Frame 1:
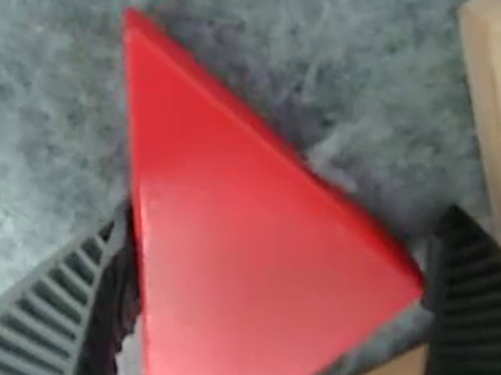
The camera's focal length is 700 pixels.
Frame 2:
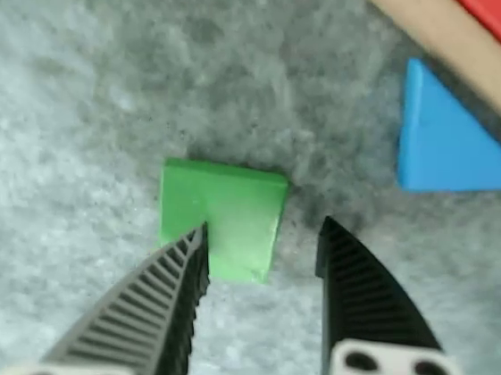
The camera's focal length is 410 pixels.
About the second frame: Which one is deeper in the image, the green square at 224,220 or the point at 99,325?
The green square at 224,220
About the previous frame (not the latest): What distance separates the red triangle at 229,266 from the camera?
11.0 centimetres
